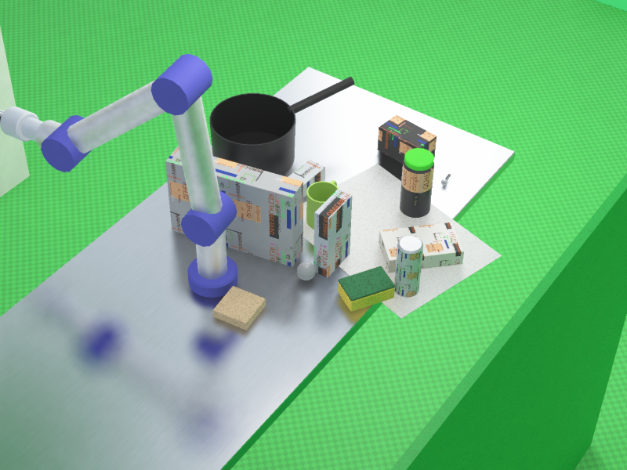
From the camera, the point at x=132, y=198 is more distant than the jar @ x=417, y=182 by 1.46m.
The distance between the lens and the box @ x=332, y=233 is 2.47m.
The 3D distance between the point at x=123, y=298 and the point at x=454, y=412 comes to 0.83m.
The actual distance between the jar @ x=417, y=182 and the box @ x=332, y=233 is close to 0.26m.
As the crow flies, the point at x=190, y=111 to the point at x=321, y=262 is 0.49m.
